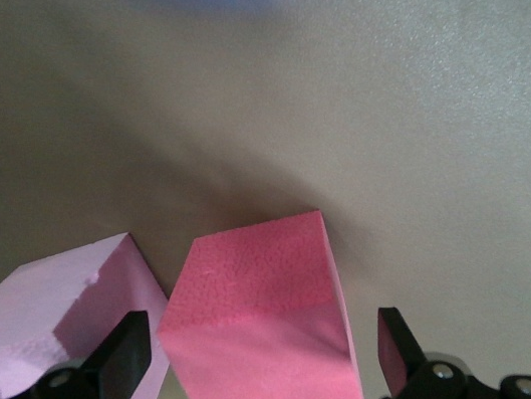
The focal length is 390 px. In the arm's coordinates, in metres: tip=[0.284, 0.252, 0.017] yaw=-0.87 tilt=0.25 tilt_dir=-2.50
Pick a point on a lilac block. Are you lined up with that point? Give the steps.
Lilac block: at (42, 316)
Spot straight below the gripper: (264, 314)
Error right in the image ≈ -0.073 m
Error up in the image ≈ 0.022 m
Image right, in the arm's axes = (cos(yaw), sin(yaw)) = (cos(-0.87), sin(-0.87)) = (0.645, -0.764)
Image up, in the arm's axes = (-sin(yaw), cos(yaw)) = (0.764, 0.645)
Move = error right × image right + error up × image up = -0.073 × (0.645, -0.764) + 0.022 × (0.764, 0.645) = (-0.030, 0.070) m
New position = tip + move = (0.284, 0.252) + (-0.030, 0.070) = (0.254, 0.322) m
Length of the move = √((-0.030)² + 0.070²) = 0.076 m
Lined up (within 0.02 m)? 0.076 ≥ 0.02, so no
